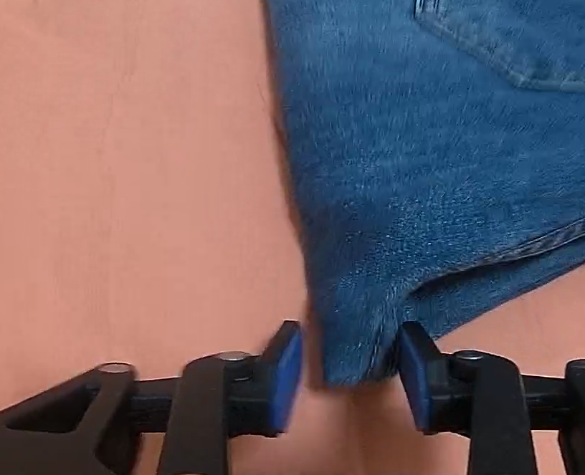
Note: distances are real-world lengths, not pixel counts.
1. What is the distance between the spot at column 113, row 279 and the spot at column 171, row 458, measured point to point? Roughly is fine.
13 cm
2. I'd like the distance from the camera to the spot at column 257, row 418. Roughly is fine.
10 cm
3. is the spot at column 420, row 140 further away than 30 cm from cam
no
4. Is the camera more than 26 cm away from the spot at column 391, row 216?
no
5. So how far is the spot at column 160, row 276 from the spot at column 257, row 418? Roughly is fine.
10 cm
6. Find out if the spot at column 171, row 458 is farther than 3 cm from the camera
yes
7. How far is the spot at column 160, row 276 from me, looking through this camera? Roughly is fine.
19 cm
